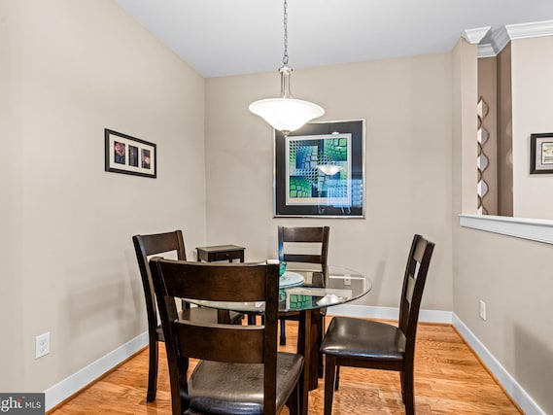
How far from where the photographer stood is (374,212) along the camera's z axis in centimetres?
324

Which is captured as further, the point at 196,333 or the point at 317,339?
the point at 317,339

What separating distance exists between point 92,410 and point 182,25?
271 centimetres

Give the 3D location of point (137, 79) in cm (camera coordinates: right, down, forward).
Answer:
(-109, -101, 263)

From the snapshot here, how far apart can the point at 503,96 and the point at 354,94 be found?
1307 millimetres

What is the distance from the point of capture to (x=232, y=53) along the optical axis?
10.3ft

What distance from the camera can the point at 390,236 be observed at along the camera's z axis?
3.20m

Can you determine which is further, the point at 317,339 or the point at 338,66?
the point at 338,66

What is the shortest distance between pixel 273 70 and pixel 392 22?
1.32m

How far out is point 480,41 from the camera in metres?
2.76

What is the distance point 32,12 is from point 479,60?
135 inches

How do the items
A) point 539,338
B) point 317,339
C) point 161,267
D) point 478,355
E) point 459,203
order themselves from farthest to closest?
point 459,203
point 478,355
point 317,339
point 539,338
point 161,267

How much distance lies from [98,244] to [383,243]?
2.44 meters

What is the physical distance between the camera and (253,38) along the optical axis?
2842mm

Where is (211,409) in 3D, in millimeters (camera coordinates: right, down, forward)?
(-226, 707, 1163)

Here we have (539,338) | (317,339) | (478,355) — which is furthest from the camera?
(478,355)

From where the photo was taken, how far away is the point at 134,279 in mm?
2594

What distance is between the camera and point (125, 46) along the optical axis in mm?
2497

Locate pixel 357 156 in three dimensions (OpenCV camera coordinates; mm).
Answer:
(807, -504, 3263)

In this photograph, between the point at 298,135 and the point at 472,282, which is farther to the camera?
the point at 298,135

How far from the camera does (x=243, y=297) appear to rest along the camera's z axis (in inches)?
40.0

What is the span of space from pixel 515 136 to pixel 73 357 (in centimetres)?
361

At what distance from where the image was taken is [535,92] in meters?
2.62
